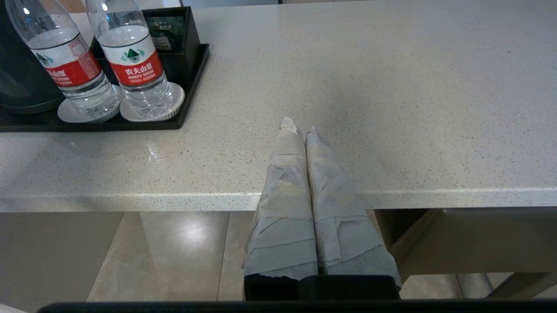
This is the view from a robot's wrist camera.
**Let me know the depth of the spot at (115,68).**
371 mm.

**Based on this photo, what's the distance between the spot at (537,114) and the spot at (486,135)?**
94 mm.

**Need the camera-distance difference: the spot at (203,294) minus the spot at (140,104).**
664 mm.

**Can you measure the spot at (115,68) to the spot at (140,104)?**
56 mm.

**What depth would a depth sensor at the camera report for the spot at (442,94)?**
420 mm.

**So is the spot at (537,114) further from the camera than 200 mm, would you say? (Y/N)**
Y.

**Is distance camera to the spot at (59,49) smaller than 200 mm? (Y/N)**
N.

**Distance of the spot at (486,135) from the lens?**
367 mm.

